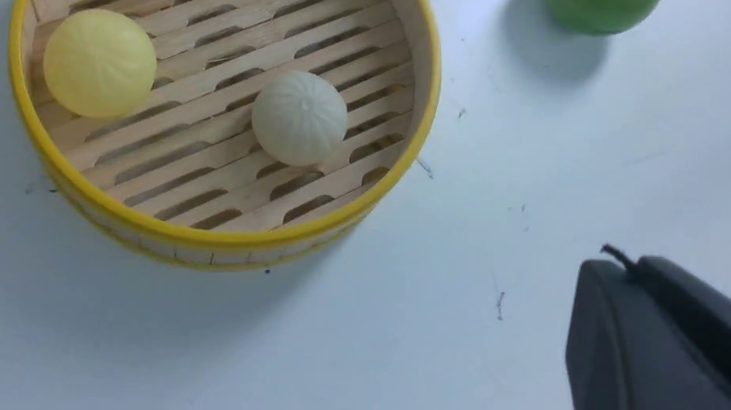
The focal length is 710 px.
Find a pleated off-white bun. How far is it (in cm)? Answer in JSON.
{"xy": [300, 116], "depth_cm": 36.8}
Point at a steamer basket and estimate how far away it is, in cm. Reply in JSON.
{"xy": [215, 238], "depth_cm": 33.0}
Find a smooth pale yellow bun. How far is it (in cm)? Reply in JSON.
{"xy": [97, 64], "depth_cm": 35.1}
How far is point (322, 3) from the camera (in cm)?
42.9
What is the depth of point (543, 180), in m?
0.46
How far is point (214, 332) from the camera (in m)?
0.38
